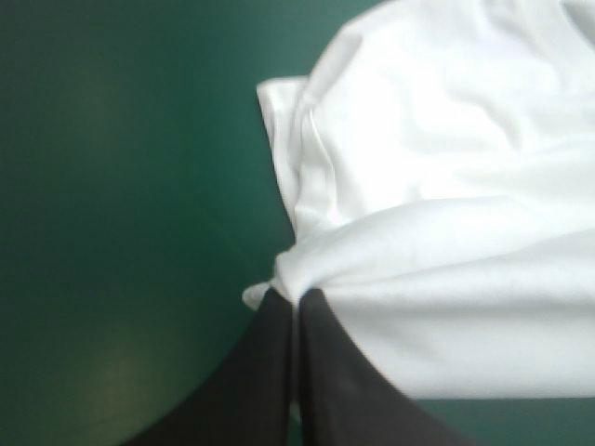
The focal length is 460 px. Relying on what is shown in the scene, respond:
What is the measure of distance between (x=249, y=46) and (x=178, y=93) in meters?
0.058

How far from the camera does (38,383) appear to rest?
0.277 meters

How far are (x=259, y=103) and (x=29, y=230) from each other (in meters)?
0.169

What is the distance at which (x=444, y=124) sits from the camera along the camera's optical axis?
0.884 feet

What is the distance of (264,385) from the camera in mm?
74

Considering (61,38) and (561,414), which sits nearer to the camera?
(561,414)

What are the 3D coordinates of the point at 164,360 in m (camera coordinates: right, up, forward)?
(-0.076, -0.095, 0.273)

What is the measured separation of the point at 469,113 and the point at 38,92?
0.283 m

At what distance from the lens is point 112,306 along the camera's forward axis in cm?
28.3

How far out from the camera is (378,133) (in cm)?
26.7

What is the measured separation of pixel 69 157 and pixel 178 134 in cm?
7.4

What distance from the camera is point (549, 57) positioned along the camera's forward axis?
0.285 m

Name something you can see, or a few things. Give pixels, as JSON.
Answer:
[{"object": "T-shirt", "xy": [445, 233]}]

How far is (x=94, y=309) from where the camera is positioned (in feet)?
0.929

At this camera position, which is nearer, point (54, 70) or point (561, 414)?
point (561, 414)

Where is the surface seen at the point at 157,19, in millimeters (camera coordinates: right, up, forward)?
(-95, 127, 323)

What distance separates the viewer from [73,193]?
11.82 inches
